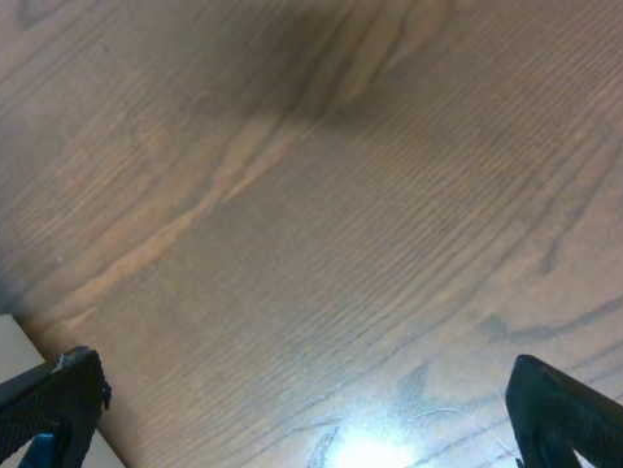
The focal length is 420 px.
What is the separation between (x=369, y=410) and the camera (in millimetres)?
297

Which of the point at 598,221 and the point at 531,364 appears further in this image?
the point at 598,221

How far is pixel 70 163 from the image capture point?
1.160 ft

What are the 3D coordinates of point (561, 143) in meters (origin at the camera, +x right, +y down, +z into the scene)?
(0.168, -0.061, 0.286)

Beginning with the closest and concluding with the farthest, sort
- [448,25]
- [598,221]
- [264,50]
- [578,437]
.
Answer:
[578,437] → [598,221] → [448,25] → [264,50]

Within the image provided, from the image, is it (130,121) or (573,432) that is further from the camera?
(130,121)

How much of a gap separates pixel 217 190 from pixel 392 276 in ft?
0.486

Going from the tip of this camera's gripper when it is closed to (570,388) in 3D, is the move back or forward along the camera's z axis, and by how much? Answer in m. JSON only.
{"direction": "back", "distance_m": 0.020}

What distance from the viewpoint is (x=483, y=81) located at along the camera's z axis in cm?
29.7

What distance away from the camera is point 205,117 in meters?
0.334

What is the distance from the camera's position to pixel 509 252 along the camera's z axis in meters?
0.288

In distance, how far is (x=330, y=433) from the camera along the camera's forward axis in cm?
30.1

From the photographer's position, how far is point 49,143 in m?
0.359

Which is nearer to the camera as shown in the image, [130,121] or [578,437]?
[578,437]

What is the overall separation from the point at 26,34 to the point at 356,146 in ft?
1.048

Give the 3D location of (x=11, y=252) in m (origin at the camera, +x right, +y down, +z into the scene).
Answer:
(-0.264, 0.017, 0.359)

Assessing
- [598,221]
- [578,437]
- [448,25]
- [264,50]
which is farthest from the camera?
[264,50]

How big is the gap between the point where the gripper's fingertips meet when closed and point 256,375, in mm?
233

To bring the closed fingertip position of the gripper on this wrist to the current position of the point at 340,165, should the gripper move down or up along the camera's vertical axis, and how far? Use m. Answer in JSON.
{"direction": "up", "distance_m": 0.085}

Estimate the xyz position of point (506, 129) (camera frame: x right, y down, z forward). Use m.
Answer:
(0.134, -0.072, 0.293)

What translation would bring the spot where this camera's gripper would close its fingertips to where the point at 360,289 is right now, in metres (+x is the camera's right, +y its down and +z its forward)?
(0.037, 0.005, 0.209)

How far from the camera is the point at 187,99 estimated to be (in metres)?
0.337

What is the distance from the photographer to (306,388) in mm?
306

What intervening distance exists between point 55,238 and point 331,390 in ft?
0.859

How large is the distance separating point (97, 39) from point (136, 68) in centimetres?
4.9

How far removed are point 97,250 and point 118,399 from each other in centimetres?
12.2

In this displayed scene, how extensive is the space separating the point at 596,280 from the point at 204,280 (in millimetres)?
273
